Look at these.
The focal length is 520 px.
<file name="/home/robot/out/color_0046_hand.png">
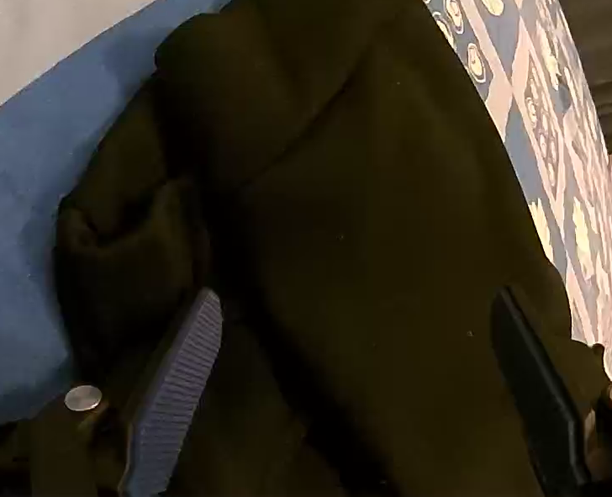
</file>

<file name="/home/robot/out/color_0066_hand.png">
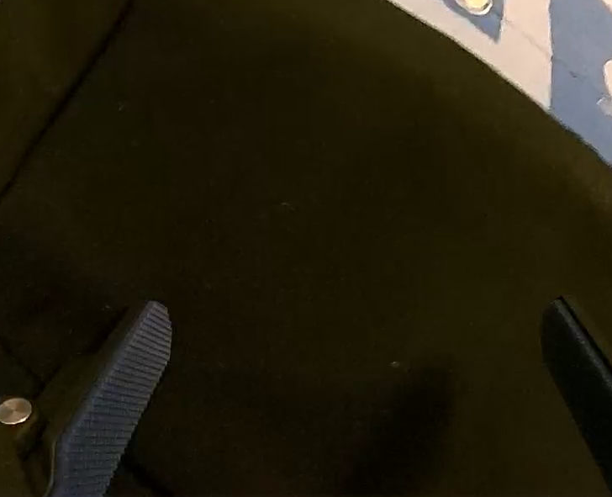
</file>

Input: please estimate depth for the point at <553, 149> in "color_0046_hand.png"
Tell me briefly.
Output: Roughly 635 mm.
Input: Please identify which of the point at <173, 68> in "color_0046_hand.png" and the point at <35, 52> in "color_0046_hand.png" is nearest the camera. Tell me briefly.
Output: The point at <35, 52> in "color_0046_hand.png" sits closer.
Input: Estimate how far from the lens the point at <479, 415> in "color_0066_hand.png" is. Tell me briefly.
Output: It's roughly 153 mm from the lens.
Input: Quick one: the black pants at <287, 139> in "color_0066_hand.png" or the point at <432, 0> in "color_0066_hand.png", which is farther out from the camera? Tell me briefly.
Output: Farther: the point at <432, 0> in "color_0066_hand.png"
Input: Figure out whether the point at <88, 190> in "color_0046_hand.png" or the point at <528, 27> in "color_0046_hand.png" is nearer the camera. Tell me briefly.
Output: Pretty sure it's the point at <88, 190> in "color_0046_hand.png".
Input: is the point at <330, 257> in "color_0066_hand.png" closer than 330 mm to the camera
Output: Yes
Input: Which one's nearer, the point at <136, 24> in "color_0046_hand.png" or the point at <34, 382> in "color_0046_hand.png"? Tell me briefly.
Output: The point at <34, 382> in "color_0046_hand.png", it seems.
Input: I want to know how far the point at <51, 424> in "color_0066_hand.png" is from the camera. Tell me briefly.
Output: I'd say 72 mm.
